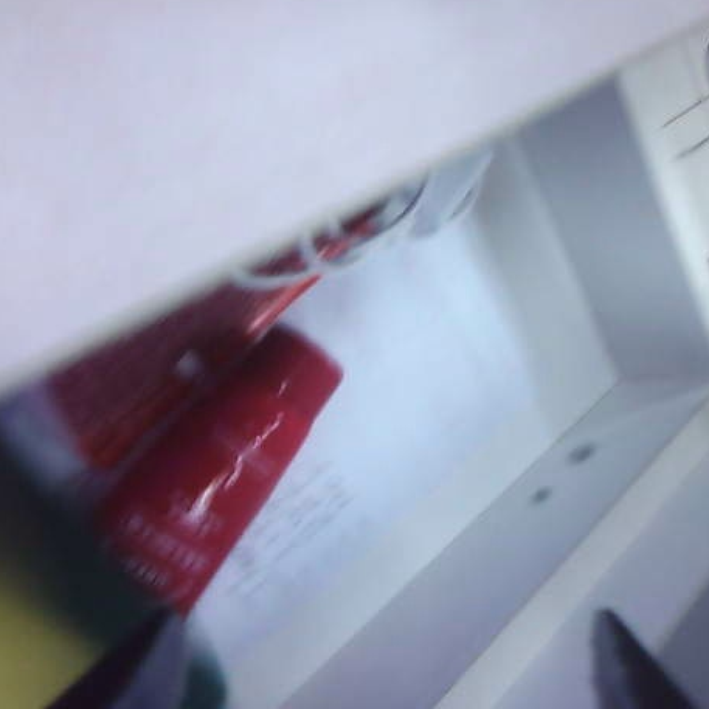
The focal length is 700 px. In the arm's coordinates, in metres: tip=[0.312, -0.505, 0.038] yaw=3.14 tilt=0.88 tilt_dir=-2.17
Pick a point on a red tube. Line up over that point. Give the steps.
Red tube: pixel (214, 469)
Going straight down, the gripper lands at: (142, 531)
Offset right in the image ≈ 0.018 m
Offset up in the image ≈ 0.018 m
Image right, in the arm's axes = (cos(yaw), sin(yaw)) = (cos(3.14), sin(3.14)) = (-1.000, 0.002)
Image up, in the arm's axes = (-sin(yaw), cos(yaw)) = (-0.002, -1.000)
Move = offset right * image right + offset up * image up = 0.018 * (-1.000, 0.002) + 0.018 * (-0.002, -1.000) = (-0.018, -0.018) m
Goal = tip + move = (0.312, -0.505) + (-0.018, -0.018) = (0.294, -0.523) m
Length of the move = sqrt((-0.018)^2 + (-0.018)^2) = 0.025 m
Already lined up (within 0.02 m)? 0.025 >= 0.02, so no
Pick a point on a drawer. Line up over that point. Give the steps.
Drawer: pixel (596, 475)
Going straight down, the gripper lands at: (142, 531)
Offset right in the image ≈ 0.187 m
Offset up in the image ≈ 0.019 m
Image right, in the arm's axes = (cos(yaw), sin(yaw)) = (cos(3.14), sin(3.14)) = (-1.000, 0.002)
Image up, in the arm's axes = (-sin(yaw), cos(yaw)) = (-0.002, -1.000)
Move = offset right * image right + offset up * image up = 0.187 * (-1.000, 0.002) + 0.019 * (-0.002, -1.000) = (-0.187, -0.019) m
Goal = tip + move = (0.312, -0.505) + (-0.187, -0.019) = (0.125, -0.524) m
Length of the move = sqrt((-0.187)^2 + (-0.019)^2) = 0.188 m
Already lined up (within 0.02 m)? 0.188 >= 0.02, so no
